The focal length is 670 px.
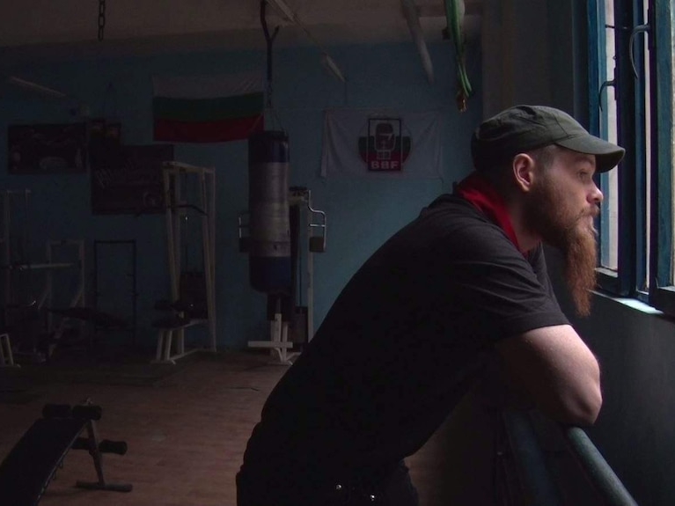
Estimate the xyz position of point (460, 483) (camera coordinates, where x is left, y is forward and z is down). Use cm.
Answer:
(-60, 330, 113)

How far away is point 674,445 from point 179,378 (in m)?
4.69

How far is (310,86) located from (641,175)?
539 centimetres

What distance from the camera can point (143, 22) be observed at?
5.22m

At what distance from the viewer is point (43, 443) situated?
2569 millimetres

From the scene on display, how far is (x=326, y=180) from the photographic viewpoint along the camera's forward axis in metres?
7.04

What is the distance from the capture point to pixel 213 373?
5855 mm

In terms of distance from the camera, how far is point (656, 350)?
1593mm

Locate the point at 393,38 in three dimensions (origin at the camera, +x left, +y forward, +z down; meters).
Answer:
(-0.57, 6.81, -2.17)

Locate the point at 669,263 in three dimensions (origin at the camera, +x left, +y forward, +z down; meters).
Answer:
(-0.84, 1.71, 0.03)

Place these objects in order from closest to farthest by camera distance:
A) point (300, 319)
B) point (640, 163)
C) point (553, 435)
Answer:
point (640, 163) → point (553, 435) → point (300, 319)

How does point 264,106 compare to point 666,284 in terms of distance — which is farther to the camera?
point 264,106

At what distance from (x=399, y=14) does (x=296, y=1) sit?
0.82 meters

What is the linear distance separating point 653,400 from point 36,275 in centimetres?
723

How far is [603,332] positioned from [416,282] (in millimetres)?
1417

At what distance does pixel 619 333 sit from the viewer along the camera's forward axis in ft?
6.49

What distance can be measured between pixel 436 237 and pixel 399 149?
5.98 meters

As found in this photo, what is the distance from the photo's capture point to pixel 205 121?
7128 millimetres

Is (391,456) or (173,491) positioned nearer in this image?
(391,456)

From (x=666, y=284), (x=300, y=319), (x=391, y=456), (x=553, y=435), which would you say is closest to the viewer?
(x=391, y=456)

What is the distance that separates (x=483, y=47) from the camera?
5.11 meters

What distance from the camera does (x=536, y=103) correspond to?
342cm

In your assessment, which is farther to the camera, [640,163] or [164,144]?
[164,144]
